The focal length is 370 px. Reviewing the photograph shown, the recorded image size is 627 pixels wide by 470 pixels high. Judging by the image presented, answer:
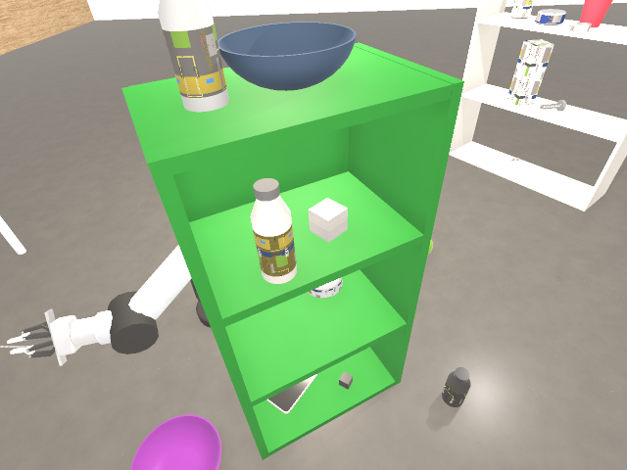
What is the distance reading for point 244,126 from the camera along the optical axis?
36.0cm

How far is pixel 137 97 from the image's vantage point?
438 millimetres

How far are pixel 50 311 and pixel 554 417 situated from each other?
114.8 cm

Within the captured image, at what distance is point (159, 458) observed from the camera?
0.77m

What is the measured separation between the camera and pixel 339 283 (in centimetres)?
76.8

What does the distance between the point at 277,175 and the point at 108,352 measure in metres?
0.72

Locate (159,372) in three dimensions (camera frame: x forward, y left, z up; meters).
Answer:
(0.931, 0.392, -0.350)

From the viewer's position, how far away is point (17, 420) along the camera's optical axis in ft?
2.81

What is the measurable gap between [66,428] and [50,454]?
5.5 cm

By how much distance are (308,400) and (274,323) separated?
240mm

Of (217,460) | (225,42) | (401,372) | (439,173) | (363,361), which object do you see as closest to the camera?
(225,42)

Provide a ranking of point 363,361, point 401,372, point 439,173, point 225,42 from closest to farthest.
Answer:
point 225,42
point 439,173
point 401,372
point 363,361

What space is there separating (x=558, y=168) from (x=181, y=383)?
1.65m

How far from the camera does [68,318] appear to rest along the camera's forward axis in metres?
0.83

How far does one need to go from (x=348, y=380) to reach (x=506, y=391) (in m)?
0.37

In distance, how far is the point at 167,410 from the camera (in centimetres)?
85.6

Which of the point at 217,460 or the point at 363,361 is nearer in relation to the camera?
the point at 217,460

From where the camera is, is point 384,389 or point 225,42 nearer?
point 225,42

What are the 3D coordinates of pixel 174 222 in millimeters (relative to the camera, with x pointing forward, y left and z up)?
(356, 135, 12)

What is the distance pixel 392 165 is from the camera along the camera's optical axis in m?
0.58

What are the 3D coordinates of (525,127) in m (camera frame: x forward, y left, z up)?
(1.869, -1.081, 0.547)

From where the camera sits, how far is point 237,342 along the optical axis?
704mm

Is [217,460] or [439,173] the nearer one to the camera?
[439,173]
